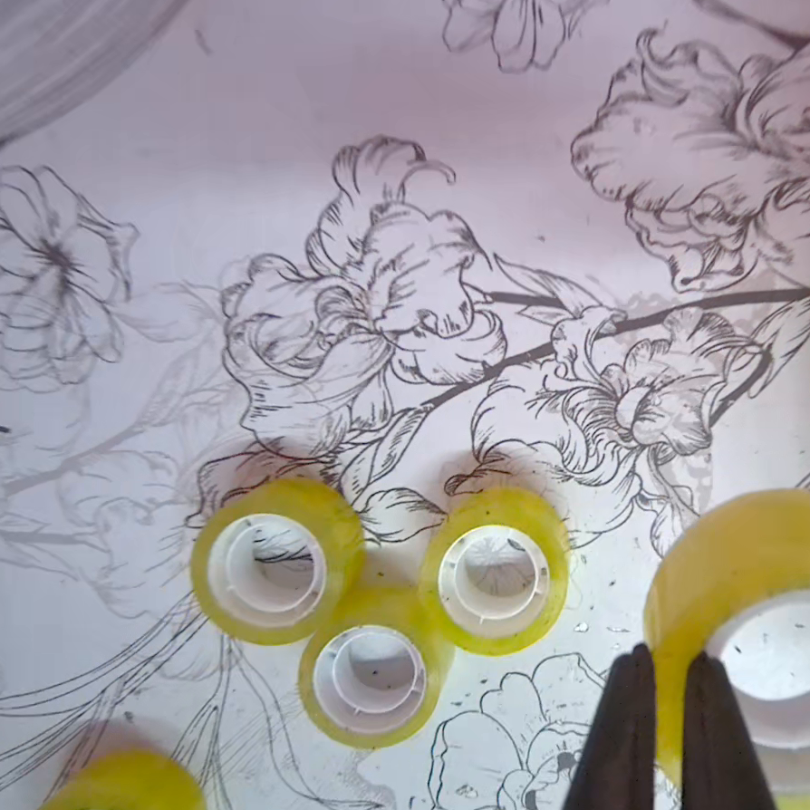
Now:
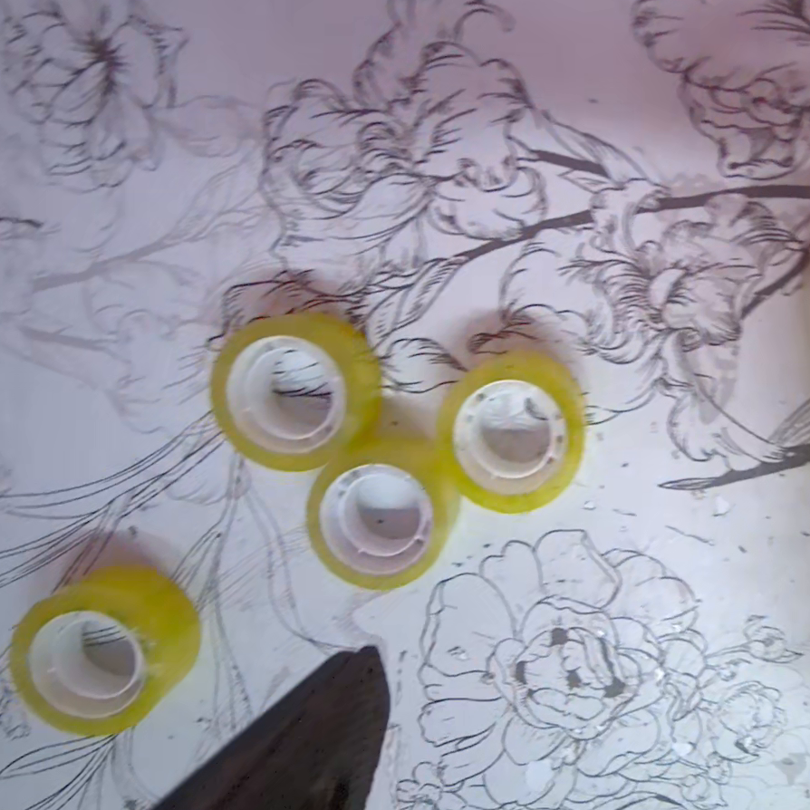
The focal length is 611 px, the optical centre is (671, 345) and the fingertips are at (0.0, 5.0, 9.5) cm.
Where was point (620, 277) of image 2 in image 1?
[587, 403]
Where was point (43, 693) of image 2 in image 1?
out of view
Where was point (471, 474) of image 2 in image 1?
[460, 622]
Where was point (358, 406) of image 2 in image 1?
[341, 564]
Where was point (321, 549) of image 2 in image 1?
[317, 716]
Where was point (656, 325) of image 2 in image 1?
[627, 444]
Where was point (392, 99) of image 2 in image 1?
[345, 262]
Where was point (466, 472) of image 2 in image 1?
[454, 620]
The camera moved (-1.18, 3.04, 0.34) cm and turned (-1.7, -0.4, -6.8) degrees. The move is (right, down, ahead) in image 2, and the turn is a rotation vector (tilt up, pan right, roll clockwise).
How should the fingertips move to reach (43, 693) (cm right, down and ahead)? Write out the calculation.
In image 1: out of view, so can't triangulate
Depth ≈ 19.5 cm
Right of the camera ≈ -20.1 cm
Down from the camera ≈ 10.5 cm
From the fingertips = (right, down, depth) - fingertips = (-20.1, 10.5, 19.5) - (0.0, 5.0, 9.5) = (-20.1, 5.5, 10.0) cm
Between the fingers? no
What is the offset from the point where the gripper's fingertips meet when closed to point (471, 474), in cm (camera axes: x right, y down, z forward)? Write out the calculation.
In image 1: (460, 622)
Lens distortion: small, but non-square pixels can throw off triangulation
Depth ≈ 19.5 cm
Right of the camera ≈ -6.4 cm
Down from the camera ≈ 3.9 cm
From the fingertips = (right, down, depth) - fingertips = (-6.4, 3.9, 19.5) - (0.0, 5.0, 9.5) = (-6.4, -1.1, 10.0) cm
Between the fingers? no
